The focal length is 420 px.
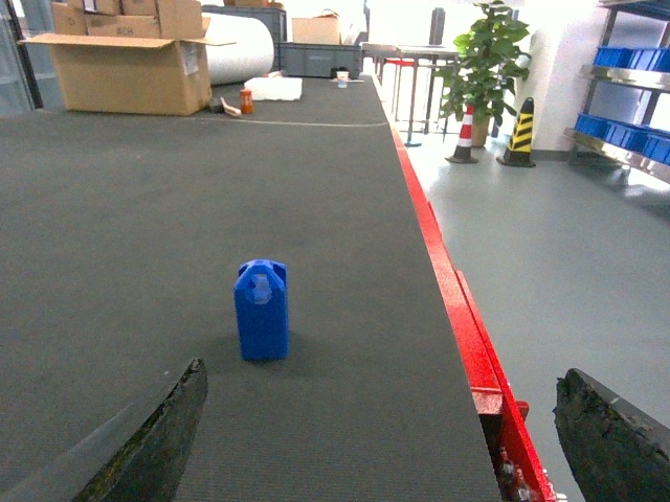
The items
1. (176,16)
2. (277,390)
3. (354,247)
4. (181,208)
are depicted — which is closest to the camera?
(277,390)

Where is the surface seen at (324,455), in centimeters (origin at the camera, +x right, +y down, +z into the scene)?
(-1.4, 14.9, 31.5)

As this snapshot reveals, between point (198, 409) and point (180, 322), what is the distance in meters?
0.383

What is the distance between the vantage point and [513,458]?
35.1 cm

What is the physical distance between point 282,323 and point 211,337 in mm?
95

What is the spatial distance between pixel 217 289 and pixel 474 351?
30.7 cm

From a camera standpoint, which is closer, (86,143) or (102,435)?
(102,435)

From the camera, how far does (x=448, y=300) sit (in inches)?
20.17

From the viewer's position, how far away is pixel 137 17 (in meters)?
1.355

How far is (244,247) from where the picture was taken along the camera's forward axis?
62.5 cm

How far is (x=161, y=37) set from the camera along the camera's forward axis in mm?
1384

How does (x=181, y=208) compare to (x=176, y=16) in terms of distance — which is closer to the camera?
(x=181, y=208)

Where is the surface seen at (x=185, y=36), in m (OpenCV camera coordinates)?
(-0.527, -0.752, 1.410)

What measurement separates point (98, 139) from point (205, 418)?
110.5 centimetres

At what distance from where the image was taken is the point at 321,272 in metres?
0.559

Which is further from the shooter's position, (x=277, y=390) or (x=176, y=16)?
(x=176, y=16)

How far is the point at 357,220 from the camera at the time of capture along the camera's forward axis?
0.733 metres

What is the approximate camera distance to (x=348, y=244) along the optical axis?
0.642m

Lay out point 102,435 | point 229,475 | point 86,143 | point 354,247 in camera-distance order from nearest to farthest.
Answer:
point 102,435, point 229,475, point 354,247, point 86,143

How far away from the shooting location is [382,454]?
0.318 metres

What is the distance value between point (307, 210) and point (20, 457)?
54.0cm

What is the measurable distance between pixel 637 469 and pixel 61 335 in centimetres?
49.8

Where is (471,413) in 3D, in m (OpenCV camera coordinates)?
(0.109, 0.131, 0.352)
